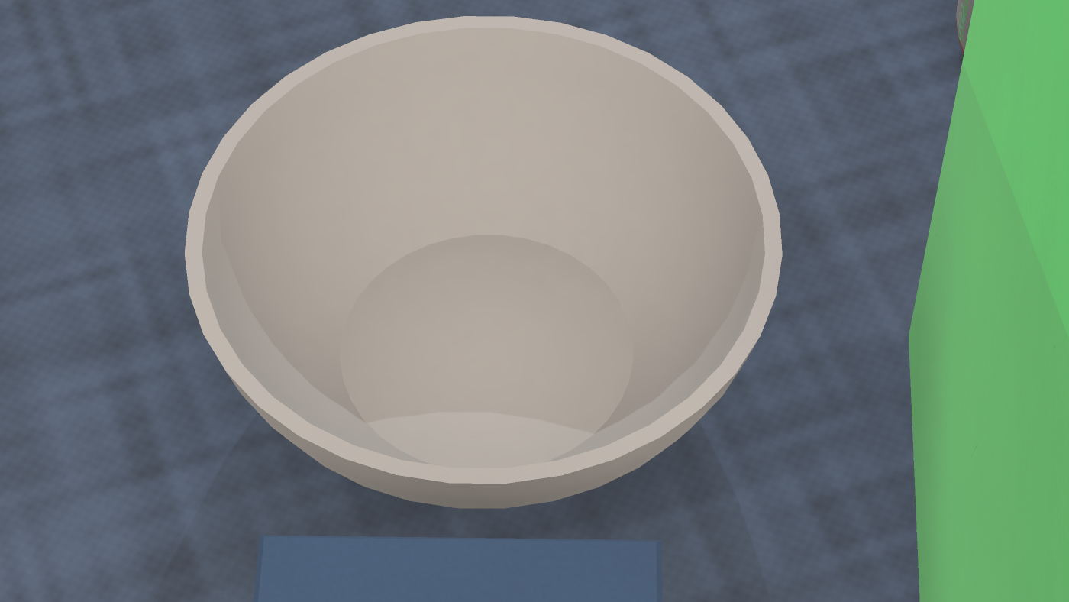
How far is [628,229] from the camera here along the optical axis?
1.580 feet

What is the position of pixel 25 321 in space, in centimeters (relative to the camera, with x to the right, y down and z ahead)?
(-9.6, 0.4, 48.3)

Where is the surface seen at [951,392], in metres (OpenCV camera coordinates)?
(0.068, 0.015, 0.417)

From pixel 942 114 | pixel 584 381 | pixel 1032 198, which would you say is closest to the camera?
pixel 1032 198

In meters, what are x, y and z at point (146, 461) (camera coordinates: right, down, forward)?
(-0.070, 0.029, 0.464)

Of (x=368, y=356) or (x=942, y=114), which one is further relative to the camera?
(x=942, y=114)

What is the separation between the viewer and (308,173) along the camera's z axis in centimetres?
47.6

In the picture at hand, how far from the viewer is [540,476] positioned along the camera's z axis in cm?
41.6

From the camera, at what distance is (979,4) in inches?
15.85

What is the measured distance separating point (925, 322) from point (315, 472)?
0.113 m

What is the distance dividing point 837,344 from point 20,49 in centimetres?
17.8

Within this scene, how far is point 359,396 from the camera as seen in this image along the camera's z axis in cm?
46.7

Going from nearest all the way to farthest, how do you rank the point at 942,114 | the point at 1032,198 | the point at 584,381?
the point at 1032,198, the point at 584,381, the point at 942,114

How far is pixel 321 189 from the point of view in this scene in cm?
47.8

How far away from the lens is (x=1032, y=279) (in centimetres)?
33.9

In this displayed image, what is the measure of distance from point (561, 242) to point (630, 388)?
0.036 metres

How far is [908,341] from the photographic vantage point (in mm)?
480

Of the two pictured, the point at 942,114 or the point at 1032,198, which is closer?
the point at 1032,198

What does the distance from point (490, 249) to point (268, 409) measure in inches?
3.09

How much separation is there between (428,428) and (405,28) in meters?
0.075

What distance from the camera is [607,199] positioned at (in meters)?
0.484

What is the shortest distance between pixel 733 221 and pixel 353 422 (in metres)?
0.077

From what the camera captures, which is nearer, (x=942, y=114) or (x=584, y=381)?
(x=584, y=381)
